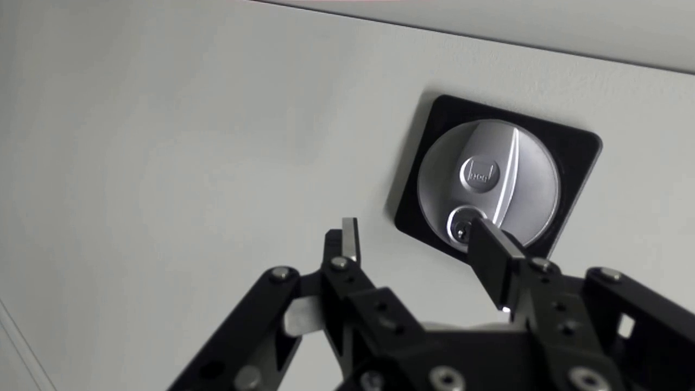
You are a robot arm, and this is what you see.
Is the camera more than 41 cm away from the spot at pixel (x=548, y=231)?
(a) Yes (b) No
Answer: b
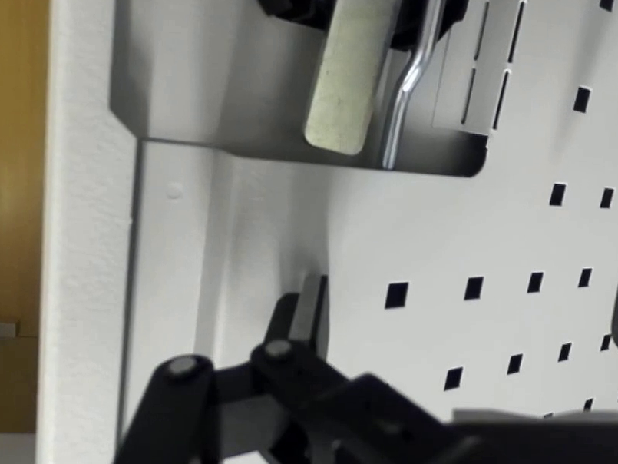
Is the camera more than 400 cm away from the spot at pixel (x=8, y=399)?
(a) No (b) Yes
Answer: a
